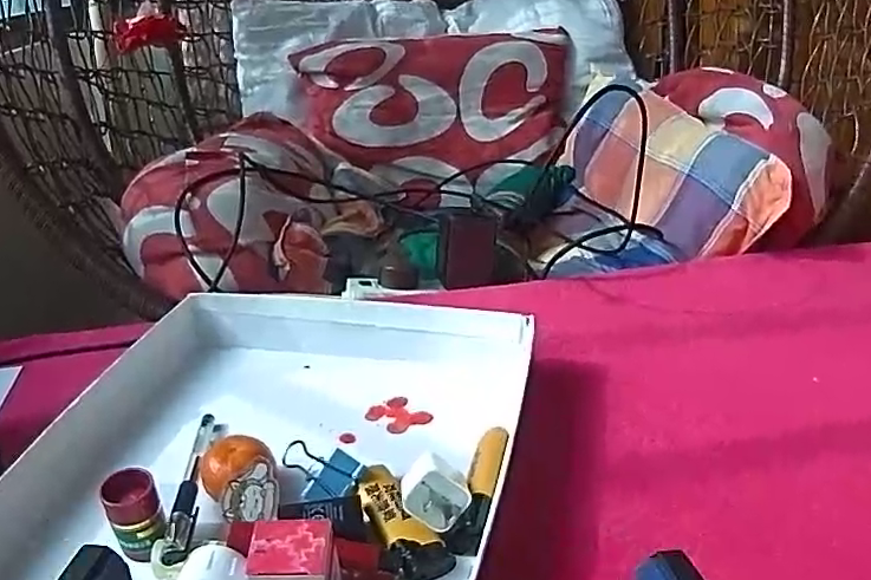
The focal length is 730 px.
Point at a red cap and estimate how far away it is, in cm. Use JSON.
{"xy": [131, 509], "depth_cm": 33.2}
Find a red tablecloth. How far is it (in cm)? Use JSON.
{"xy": [805, 454], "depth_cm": 36.2}
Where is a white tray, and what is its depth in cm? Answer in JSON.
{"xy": [344, 341], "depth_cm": 49.5}
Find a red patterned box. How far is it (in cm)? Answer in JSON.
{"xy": [291, 556], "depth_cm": 28.2}
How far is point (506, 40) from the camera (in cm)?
91.2
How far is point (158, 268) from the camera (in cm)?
58.5
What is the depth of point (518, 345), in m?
0.454
